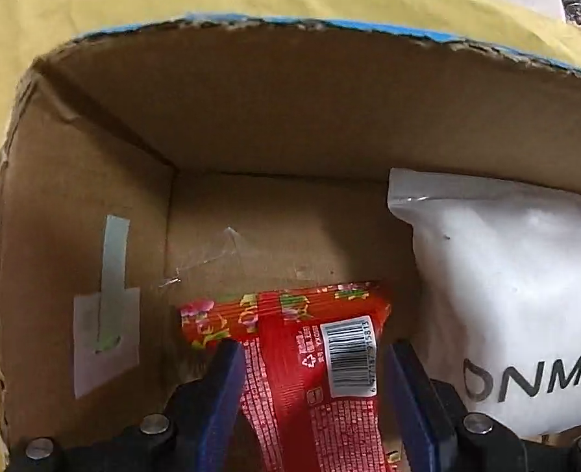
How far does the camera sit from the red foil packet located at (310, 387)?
Close to 133 millimeters.
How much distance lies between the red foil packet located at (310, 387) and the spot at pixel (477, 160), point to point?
~98 millimeters
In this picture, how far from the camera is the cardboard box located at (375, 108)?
Estimated at 97 millimeters.
